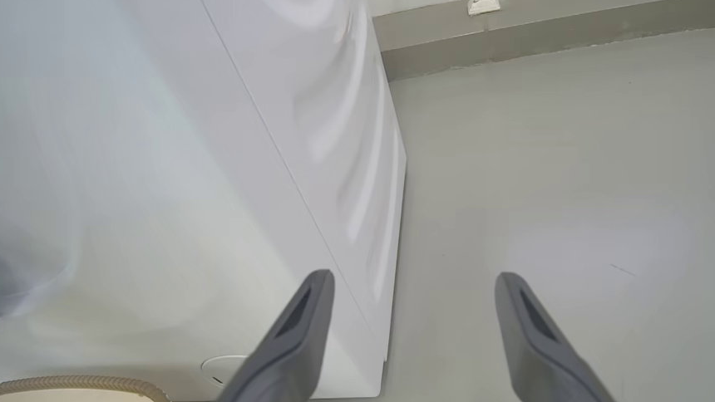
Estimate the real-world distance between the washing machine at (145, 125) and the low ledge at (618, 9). Between the washing machine at (145, 125) and the low ledge at (618, 9), the distance is 27.5 inches.
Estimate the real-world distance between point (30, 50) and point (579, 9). Between point (30, 50) and point (579, 9), the distance is 27.6 inches.
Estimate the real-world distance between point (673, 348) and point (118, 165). Between point (673, 348) and point (118, 165), the distance is 16.0 inches.
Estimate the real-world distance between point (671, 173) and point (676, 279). Between point (671, 173) and point (676, 279), the distance is 5.7 inches.
